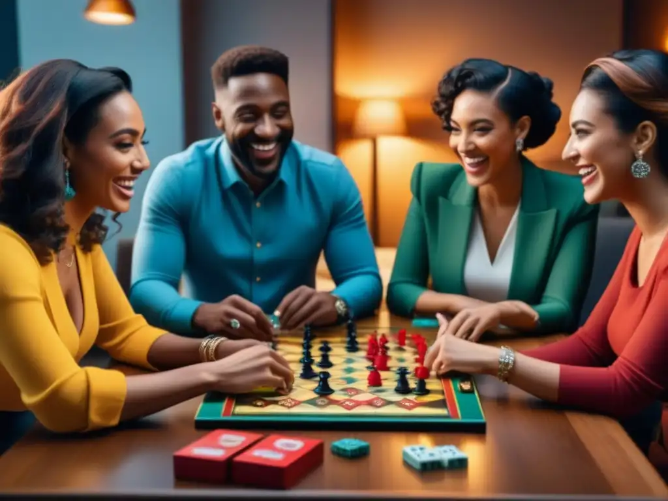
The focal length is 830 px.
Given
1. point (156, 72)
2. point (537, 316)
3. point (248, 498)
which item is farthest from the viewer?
point (156, 72)

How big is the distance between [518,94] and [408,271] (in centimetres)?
58

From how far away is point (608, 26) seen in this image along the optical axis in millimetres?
4453

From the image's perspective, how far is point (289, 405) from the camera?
1424 millimetres

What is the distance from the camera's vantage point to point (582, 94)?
1.76 metres

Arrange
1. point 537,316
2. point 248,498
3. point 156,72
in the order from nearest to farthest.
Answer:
point 248,498 < point 537,316 < point 156,72

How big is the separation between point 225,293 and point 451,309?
0.67m

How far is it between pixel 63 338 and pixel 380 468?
669mm

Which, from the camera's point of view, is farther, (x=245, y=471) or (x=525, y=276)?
(x=525, y=276)

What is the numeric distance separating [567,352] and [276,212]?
0.95 metres

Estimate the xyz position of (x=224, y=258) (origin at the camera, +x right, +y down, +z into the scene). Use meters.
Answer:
(-0.31, 0.02, 2.35)

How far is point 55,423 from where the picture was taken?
1.32 metres

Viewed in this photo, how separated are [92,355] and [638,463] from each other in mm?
1670

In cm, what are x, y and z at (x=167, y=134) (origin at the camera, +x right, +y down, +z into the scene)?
(-88, -61, 440)

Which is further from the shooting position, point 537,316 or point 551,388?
point 537,316

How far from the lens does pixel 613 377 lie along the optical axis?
1470 millimetres

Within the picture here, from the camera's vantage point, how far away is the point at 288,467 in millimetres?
1112

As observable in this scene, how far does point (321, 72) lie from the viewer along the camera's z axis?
448cm

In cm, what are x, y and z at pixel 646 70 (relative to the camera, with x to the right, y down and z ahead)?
(62, -36, 166)

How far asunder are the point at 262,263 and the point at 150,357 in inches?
26.9

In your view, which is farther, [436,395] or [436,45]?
[436,45]

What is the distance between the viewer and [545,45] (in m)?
4.50

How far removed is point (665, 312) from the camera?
147 centimetres
